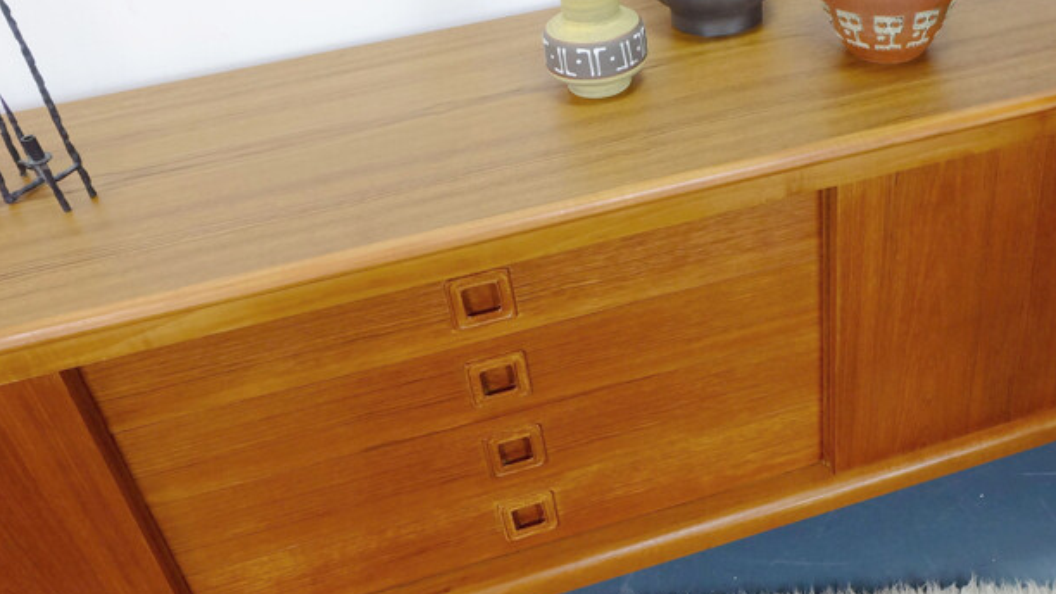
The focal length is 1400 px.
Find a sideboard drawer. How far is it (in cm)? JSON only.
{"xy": [458, 320], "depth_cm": 113.7}
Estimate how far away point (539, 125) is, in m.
1.20
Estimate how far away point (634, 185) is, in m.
1.10
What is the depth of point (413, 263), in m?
1.08
